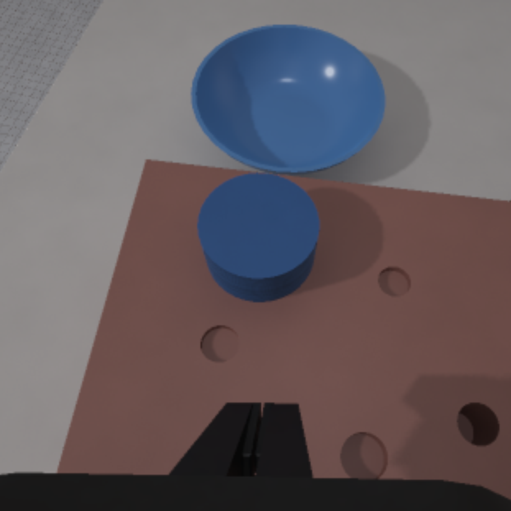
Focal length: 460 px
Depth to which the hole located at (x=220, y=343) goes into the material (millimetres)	3
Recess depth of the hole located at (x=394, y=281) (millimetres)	4
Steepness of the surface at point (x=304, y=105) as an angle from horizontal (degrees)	0
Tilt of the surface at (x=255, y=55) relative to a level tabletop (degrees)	53
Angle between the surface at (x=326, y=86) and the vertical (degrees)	52
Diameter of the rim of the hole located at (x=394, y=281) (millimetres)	14
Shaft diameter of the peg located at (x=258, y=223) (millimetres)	46
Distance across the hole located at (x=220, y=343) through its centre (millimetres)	15
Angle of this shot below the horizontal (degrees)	63
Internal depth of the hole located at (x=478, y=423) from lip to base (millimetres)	24
